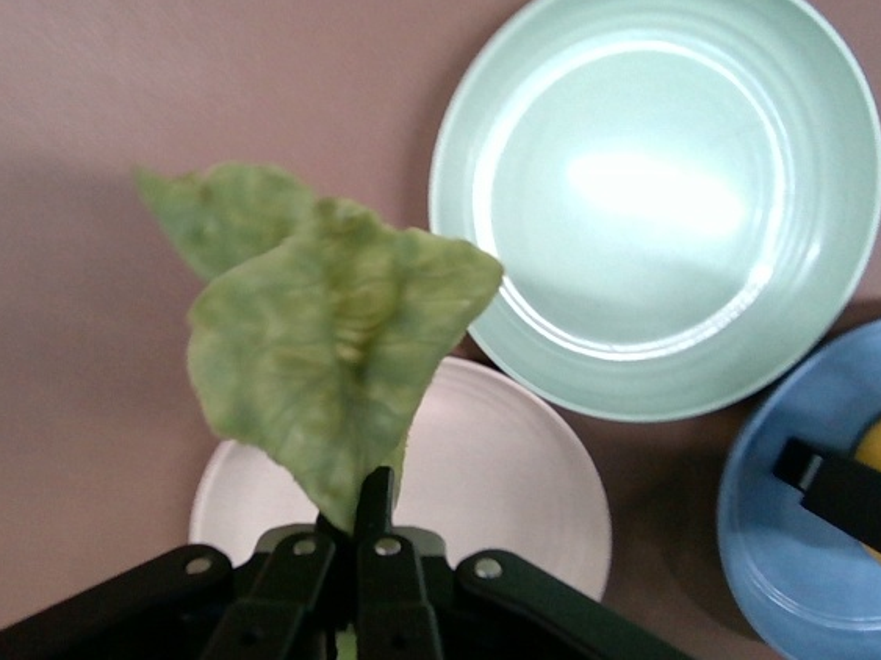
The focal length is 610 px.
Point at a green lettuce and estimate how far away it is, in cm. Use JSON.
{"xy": [326, 319], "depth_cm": 13.9}
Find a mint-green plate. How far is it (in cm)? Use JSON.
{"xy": [661, 150], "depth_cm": 27.9}
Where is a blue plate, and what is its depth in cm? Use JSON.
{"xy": [809, 588], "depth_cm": 31.7}
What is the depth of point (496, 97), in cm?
26.3
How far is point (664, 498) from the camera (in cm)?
31.3
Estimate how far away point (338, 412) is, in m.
0.13
